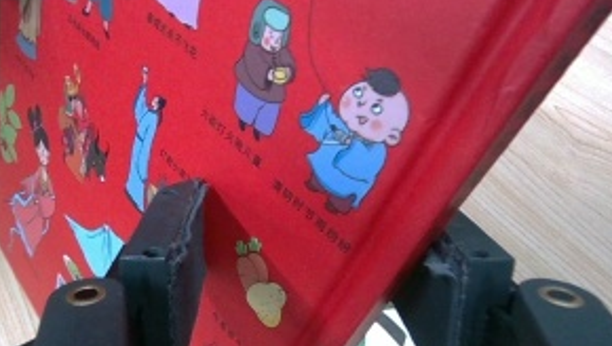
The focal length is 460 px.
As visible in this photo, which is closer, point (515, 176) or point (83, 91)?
point (83, 91)

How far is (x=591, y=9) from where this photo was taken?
0.053 m

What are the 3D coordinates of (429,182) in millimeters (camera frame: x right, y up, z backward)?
(17, -1, -66)

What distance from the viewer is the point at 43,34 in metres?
0.144

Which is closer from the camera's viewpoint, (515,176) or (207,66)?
(207,66)

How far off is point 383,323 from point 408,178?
155 mm

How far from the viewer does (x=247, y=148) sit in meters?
0.084

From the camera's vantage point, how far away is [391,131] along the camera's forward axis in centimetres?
6.6

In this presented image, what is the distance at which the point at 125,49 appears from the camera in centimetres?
10.2

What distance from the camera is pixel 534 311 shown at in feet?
0.213

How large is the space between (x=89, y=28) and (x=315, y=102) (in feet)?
0.284

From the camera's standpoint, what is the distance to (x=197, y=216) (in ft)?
0.272

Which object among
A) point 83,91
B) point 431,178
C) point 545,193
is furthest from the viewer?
point 545,193

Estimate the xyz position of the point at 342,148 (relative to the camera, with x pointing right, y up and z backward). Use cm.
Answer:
(0.5, 0.4, -7.2)

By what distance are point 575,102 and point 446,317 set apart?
0.261 m

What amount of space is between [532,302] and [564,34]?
3.6 centimetres

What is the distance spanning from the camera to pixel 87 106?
0.418 ft

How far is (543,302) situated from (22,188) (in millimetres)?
192

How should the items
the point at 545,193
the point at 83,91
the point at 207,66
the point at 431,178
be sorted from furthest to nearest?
1. the point at 545,193
2. the point at 83,91
3. the point at 207,66
4. the point at 431,178

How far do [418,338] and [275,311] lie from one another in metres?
0.026

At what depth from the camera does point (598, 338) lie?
0.061 metres

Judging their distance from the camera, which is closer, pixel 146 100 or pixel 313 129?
pixel 313 129

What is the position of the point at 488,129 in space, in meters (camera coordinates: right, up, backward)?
(0.022, 0.005, -0.060)
